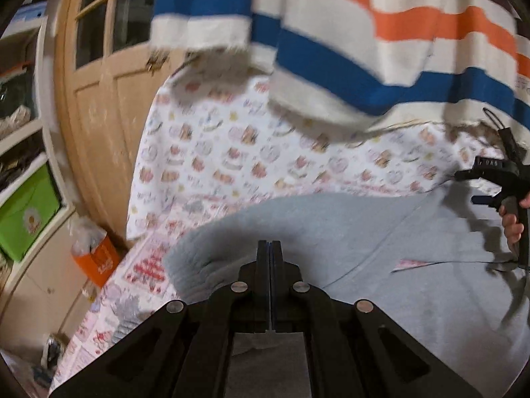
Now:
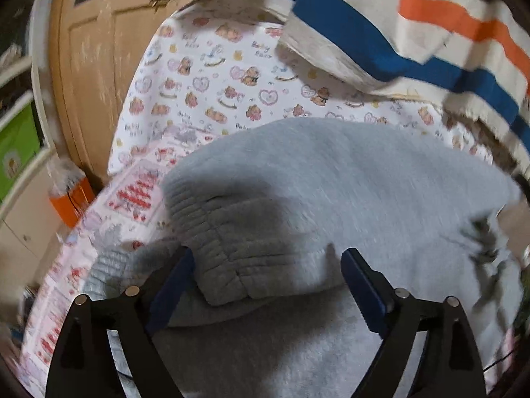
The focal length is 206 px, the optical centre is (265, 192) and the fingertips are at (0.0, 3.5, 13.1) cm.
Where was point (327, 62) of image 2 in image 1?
[317, 111]
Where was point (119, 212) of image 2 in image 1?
[137, 284]
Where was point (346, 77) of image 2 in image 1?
[339, 121]
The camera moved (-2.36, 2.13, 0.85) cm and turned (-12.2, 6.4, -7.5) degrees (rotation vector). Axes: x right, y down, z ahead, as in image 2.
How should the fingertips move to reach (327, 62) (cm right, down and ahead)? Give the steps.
In image 1: (317, 111)
Lens distortion: too large to triangulate
Depth by eye ≈ 24.6 cm
Right of the camera ≈ 9.0 cm
Down from the camera ≈ -18.9 cm
From the fingertips = (right, down, depth) − fingertips = (9.0, -18.9, 24.6) − (0.0, 3.5, 13.1) = (9.0, -22.4, 11.5) cm
If I closed now, would that point be between the fingertips? no
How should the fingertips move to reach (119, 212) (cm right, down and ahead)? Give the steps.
In image 1: (137, 284)
Lens distortion: too large to triangulate
Depth by eye ≈ 15.2 cm
Right of the camera ≈ -13.2 cm
Down from the camera ≈ 1.8 cm
From the fingertips = (right, down, depth) − fingertips = (-13.2, 1.8, 15.2) − (0.0, 3.5, 13.1) = (-13.2, -1.7, 2.1) cm
If I closed now, would that point be between the fingertips? no
